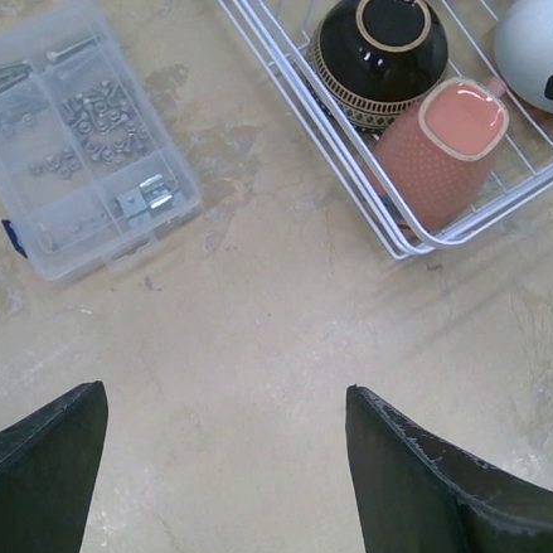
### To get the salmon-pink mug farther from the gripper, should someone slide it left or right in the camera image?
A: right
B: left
A

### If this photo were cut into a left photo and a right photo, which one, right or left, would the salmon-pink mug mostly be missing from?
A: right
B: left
B

